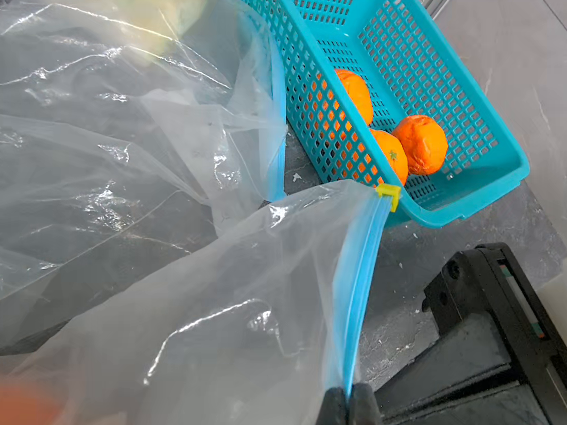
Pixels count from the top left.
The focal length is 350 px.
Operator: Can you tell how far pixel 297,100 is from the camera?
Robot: 35.0 cm
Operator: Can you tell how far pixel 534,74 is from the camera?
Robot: 61.9 cm
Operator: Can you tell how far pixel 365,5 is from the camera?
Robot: 51.3 cm
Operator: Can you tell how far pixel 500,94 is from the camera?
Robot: 68.1 cm
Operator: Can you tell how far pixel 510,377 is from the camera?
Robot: 10.5 cm
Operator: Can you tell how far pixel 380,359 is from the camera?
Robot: 29.4 cm
